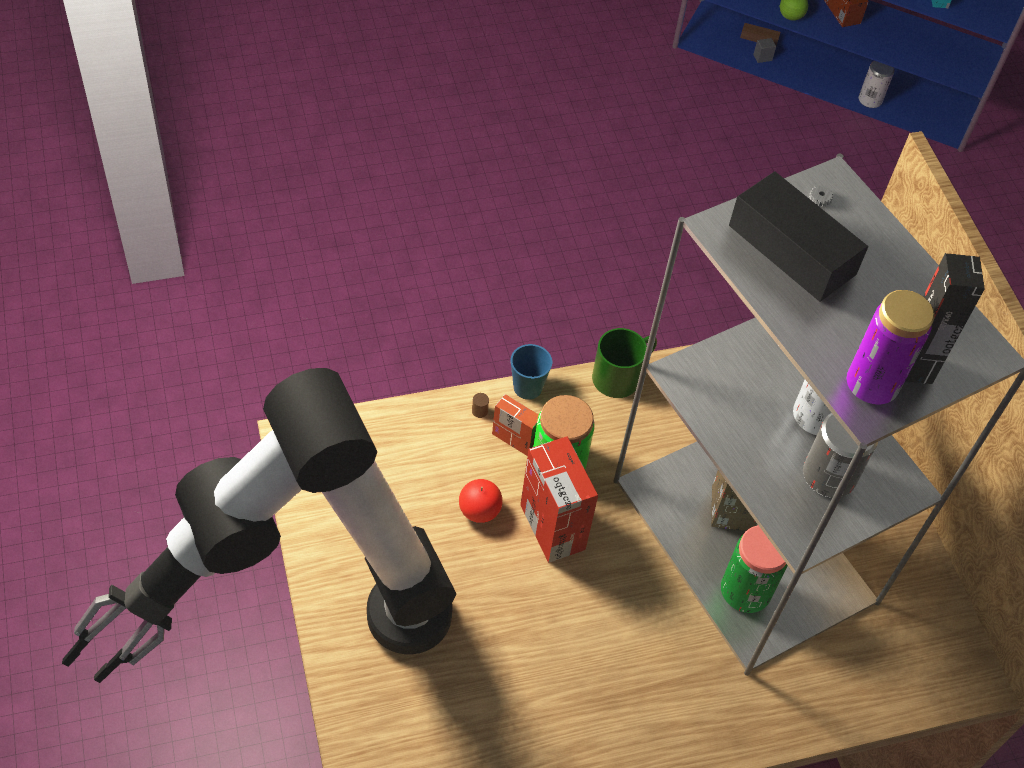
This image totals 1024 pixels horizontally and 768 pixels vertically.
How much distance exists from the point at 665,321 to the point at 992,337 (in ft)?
5.77

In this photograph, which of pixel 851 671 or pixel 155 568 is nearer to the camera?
pixel 155 568

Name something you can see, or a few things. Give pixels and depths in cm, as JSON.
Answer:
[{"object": "box", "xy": [797, 236], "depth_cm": 167.0}, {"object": "cup", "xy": [530, 370], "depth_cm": 235.5}]

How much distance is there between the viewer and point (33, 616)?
2880 millimetres

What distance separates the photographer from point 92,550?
9.753 feet

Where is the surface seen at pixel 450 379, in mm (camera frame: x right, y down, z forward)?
(-142, -10, 3281)

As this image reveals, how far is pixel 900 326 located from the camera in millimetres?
1493

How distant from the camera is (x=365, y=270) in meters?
3.44

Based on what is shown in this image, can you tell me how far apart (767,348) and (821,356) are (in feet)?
1.29

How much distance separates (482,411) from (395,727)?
0.54 m

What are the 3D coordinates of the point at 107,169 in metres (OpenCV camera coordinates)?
(-0.868, -0.460, 3.048)

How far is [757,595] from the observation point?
2.09 meters

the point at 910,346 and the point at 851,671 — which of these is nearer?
the point at 910,346

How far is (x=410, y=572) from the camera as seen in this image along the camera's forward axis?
1907mm

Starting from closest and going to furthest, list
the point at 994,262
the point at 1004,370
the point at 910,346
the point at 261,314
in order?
the point at 910,346
the point at 1004,370
the point at 994,262
the point at 261,314

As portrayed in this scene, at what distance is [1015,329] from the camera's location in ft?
6.34

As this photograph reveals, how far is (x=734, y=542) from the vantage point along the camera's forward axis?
220.8 centimetres

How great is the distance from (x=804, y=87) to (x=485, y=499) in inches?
85.73
